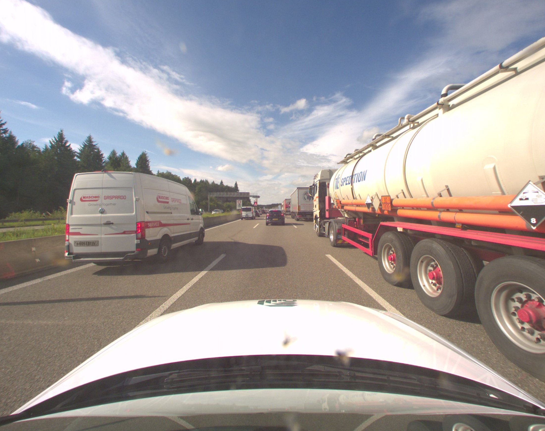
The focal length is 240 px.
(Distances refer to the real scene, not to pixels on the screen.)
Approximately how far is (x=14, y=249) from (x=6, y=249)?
0.58 feet

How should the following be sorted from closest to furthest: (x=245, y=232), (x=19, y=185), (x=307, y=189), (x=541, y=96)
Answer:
1. (x=541, y=96)
2. (x=245, y=232)
3. (x=307, y=189)
4. (x=19, y=185)

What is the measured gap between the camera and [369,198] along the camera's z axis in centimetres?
572

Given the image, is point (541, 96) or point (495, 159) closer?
point (541, 96)

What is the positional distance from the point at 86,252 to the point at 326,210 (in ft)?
27.7

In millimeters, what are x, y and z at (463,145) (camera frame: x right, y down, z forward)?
(2446, -884, 3043)

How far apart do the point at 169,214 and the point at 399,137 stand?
6.62 m

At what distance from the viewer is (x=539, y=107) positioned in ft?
7.12

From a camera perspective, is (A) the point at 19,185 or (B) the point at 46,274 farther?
(A) the point at 19,185

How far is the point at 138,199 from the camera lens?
5.87 m

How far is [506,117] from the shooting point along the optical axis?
2504mm

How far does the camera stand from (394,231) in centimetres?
477

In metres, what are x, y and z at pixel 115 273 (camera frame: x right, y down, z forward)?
(-3.77, 1.37, 5.87)

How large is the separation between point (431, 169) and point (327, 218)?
949 centimetres

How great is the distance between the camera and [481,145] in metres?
2.77

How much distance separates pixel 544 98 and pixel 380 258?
361cm

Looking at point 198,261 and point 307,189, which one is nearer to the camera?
point 198,261

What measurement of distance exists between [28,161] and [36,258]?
243 feet

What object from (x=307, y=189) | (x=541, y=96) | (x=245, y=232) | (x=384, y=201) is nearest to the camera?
(x=541, y=96)

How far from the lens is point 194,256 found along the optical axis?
7900 mm

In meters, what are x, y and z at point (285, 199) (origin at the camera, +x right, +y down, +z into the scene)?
(3.12, -3.88, 57.18)

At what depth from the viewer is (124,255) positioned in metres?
5.51

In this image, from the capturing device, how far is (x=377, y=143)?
23.2ft
